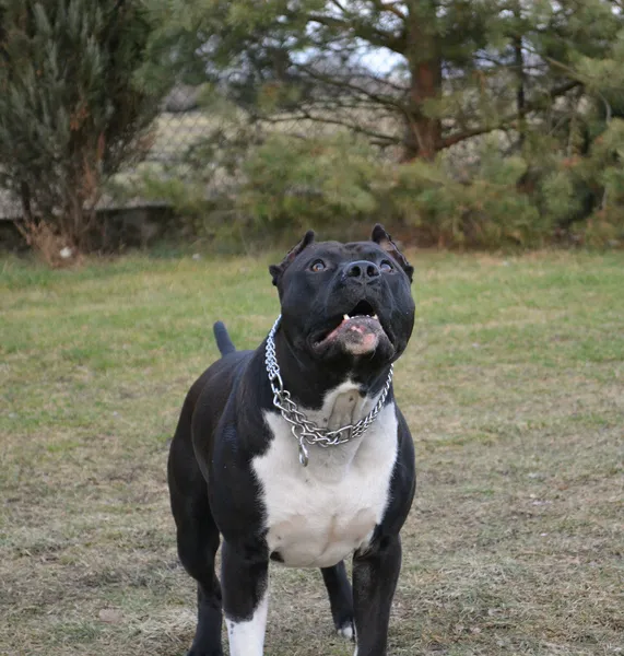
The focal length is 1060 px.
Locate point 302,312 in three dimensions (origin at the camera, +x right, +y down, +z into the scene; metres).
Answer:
(-0.02, -0.04, 2.48)

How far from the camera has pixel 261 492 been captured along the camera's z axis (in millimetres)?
2586

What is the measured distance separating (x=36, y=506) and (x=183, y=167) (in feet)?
19.8

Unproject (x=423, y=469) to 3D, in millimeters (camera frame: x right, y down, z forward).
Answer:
(524, 665, 4973)

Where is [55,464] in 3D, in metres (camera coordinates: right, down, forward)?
(-1.25, 0.66, 5.15)

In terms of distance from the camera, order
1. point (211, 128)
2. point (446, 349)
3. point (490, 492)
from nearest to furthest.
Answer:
point (490, 492) → point (446, 349) → point (211, 128)

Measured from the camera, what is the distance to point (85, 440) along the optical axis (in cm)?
554

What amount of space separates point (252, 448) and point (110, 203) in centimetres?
808

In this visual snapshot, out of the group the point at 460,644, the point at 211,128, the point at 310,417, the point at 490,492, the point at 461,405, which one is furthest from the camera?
the point at 211,128

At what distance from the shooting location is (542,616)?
3.43m

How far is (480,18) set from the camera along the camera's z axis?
368 inches

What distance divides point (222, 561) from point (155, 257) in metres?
7.95

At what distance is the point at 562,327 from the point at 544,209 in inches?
95.2

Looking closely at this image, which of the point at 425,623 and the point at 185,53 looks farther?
the point at 185,53

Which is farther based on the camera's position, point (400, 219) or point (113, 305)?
point (400, 219)

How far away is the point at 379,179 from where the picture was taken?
9359mm

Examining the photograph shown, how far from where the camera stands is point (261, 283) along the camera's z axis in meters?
9.17

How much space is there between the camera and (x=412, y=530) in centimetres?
423

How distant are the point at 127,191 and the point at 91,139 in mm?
691

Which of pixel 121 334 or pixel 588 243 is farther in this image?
pixel 588 243

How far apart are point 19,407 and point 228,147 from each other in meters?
4.63

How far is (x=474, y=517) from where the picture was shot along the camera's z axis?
14.2 feet

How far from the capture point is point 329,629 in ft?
11.3
